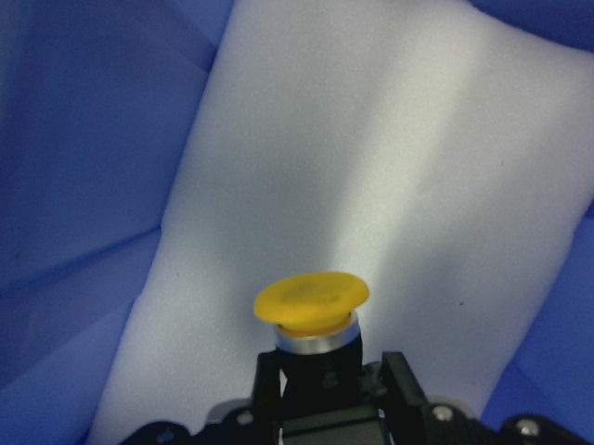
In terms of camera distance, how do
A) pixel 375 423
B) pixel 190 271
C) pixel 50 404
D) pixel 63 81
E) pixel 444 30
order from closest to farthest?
pixel 63 81, pixel 375 423, pixel 50 404, pixel 444 30, pixel 190 271

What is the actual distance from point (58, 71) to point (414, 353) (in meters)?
0.18

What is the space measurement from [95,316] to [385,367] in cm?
10.9

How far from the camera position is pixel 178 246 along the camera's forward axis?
0.20 m

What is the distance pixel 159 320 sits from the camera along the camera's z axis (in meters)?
0.20

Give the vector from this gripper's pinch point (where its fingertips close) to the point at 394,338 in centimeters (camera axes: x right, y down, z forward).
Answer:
(3.3, -0.3, 4.3)

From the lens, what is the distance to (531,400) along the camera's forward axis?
7.04 inches

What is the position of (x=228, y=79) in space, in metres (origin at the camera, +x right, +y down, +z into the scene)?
(-0.030, -0.062, 0.187)

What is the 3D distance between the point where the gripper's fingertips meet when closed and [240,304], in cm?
6.1

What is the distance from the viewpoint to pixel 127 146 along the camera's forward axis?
140 mm

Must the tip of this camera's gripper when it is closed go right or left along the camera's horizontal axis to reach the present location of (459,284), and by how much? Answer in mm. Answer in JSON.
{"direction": "right", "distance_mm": 62}

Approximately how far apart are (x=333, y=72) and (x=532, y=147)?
0.09 m

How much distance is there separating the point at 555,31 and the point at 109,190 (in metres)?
0.18

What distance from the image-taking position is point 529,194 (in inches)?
7.41

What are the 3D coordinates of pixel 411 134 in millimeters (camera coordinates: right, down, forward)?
(49, -38, 187)

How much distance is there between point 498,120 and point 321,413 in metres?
0.14

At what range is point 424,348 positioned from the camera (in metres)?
0.20

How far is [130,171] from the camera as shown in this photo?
14.9cm

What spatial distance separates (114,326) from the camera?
0.19m

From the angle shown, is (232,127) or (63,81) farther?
(232,127)

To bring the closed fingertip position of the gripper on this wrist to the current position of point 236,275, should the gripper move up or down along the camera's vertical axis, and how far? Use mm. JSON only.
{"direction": "up", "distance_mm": 33}

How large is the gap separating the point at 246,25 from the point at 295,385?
14.6 cm

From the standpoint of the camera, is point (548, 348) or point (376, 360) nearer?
point (548, 348)

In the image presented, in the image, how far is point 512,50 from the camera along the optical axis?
0.18 metres

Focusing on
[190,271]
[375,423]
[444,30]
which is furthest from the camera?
[190,271]

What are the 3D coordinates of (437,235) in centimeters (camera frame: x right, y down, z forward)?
(6.2, 0.6, 19.4)

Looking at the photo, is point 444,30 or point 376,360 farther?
point 376,360
